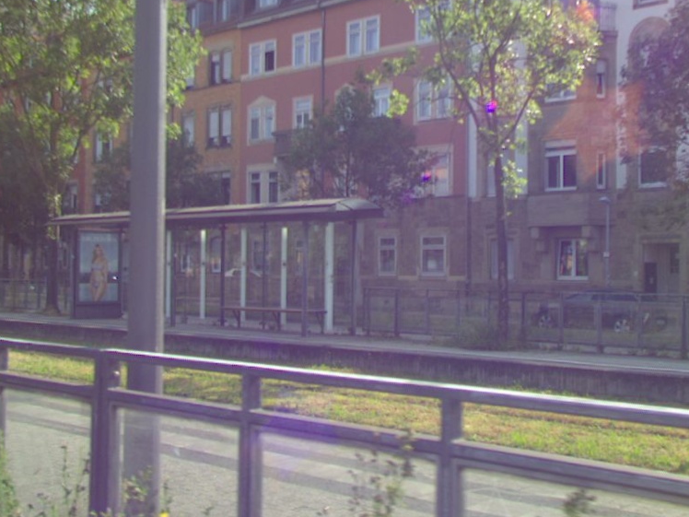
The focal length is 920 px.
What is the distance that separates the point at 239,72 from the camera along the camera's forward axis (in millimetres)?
51020

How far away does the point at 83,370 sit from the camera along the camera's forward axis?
48.4 feet

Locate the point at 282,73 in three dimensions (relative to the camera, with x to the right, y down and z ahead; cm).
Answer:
(-334, -959, 4873)

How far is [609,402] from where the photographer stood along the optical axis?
11.3 meters

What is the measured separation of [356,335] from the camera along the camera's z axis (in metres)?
18.6

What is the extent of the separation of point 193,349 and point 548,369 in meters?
7.46

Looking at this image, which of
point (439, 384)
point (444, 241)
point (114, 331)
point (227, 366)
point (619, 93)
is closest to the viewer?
point (439, 384)

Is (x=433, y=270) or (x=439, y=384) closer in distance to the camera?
(x=439, y=384)

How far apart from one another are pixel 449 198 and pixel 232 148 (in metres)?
15.1

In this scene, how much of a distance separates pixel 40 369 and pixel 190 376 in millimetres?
2754

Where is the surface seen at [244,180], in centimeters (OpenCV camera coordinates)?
(-550, -418, 5049)

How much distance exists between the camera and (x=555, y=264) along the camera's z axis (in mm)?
37991

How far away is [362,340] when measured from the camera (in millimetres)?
17850

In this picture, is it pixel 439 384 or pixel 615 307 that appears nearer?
pixel 439 384

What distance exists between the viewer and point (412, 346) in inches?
660

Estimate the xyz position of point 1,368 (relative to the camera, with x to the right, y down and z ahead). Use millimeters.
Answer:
(-5545, 1715, 14865)

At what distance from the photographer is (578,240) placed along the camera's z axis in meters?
37.5

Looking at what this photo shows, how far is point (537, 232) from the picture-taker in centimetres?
3741

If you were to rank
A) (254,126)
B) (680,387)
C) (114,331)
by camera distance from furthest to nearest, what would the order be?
(254,126), (114,331), (680,387)

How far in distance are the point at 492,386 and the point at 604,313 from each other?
3.55m

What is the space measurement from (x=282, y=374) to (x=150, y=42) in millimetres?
11053

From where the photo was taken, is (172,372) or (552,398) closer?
(552,398)

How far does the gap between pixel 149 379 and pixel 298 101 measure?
35.9m
